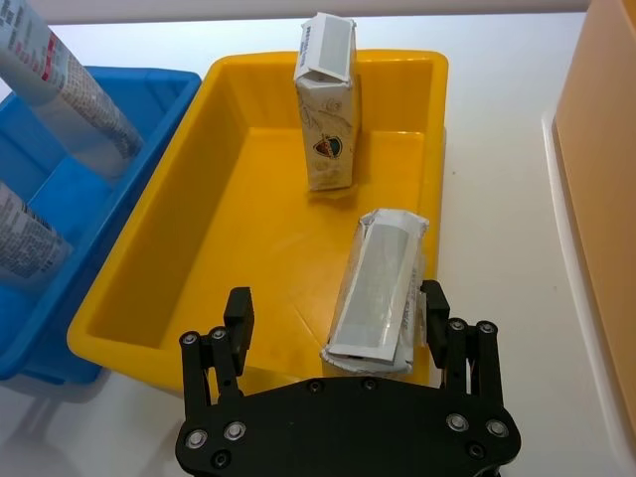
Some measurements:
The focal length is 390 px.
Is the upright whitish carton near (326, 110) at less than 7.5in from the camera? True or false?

false

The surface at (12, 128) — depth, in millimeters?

320mm

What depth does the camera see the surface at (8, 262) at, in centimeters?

24.0cm

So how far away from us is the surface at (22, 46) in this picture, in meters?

0.211m

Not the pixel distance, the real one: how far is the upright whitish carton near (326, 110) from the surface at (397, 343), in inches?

6.3in

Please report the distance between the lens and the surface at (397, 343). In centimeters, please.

13.3cm

